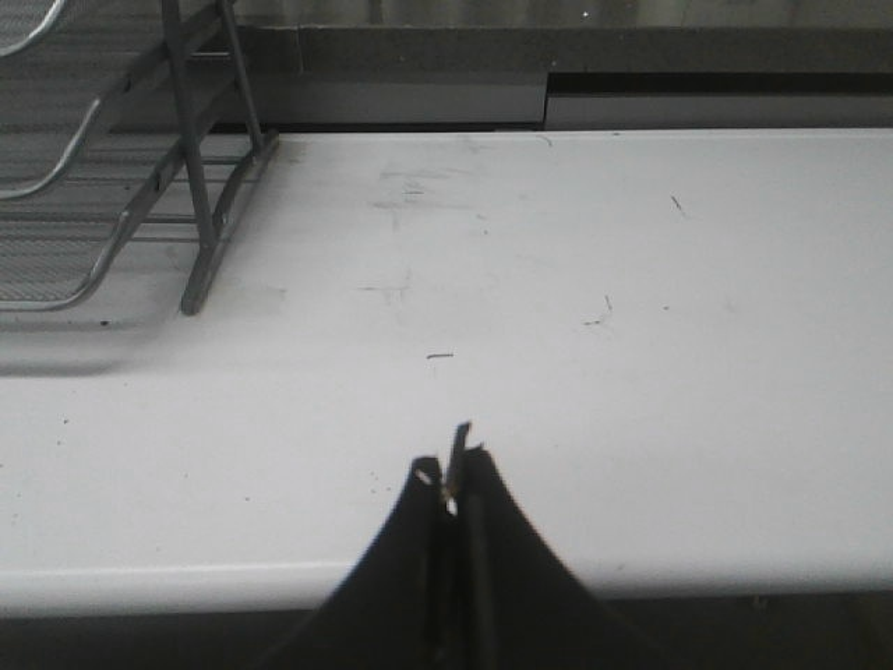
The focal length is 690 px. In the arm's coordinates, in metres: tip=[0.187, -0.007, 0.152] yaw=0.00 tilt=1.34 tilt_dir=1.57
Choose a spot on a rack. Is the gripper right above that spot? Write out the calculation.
Rack: pixel (101, 131)
Spot straight below the gripper: below the picture
Offset right in the picture ≈ -0.174 m
Offset up in the picture ≈ 0.259 m
Picture right, in the arm's axes = (cos(yaw), sin(yaw)) = (cos(0.00), sin(0.00)) = (1.000, 0.000)
Picture up, in the arm's axes = (-sin(yaw), cos(yaw)) = (0.000, 1.000)
Move = offset right × picture right + offset up × picture up = -0.174 × (1.000, 0.000) + 0.259 × (0.000, 1.000) = (-0.174, 0.259) m
Goal = tip + move = (0.187, -0.007) + (-0.174, 0.259) = (0.013, 0.252) m
Distance to move = √((-0.174)² + 0.259²) = 0.312 m
Lined up (within 0.02 m)? 0.312 ≥ 0.02, so no
